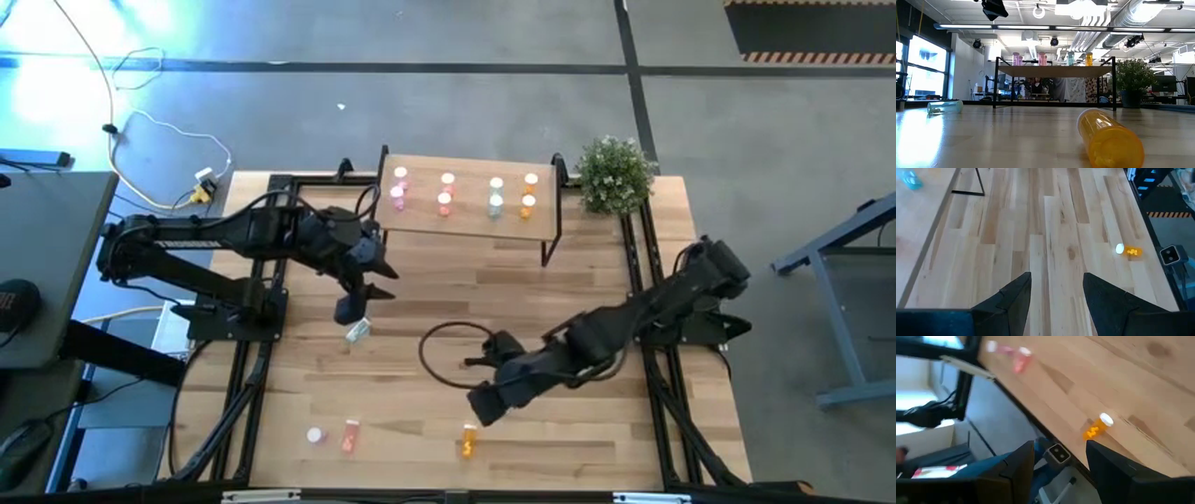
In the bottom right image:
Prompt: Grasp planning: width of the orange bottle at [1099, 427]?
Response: It's about 2.7 centimeters across.

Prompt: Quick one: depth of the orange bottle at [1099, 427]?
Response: Close to 29.2 centimeters.

